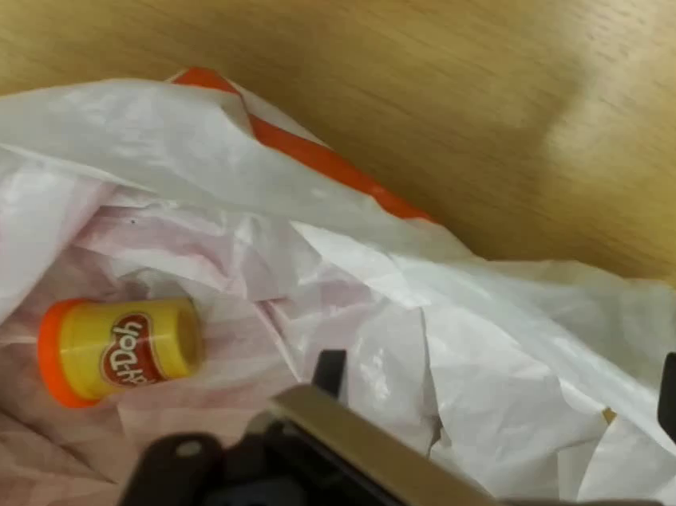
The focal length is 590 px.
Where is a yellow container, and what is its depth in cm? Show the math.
Location: (162, 327)
Opposite edges: (118, 303), (119, 392)
Span in pixels = √((119 - 118)² + (392 - 303)²) = 89 px
Actual span ≈ 4.0 cm
Depth = focal length × actual span / span in pixels = 590 × 4.0 / 89 = 26.5 cm
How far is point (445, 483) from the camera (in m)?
0.090
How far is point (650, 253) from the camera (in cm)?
26.1
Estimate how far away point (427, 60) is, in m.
0.220
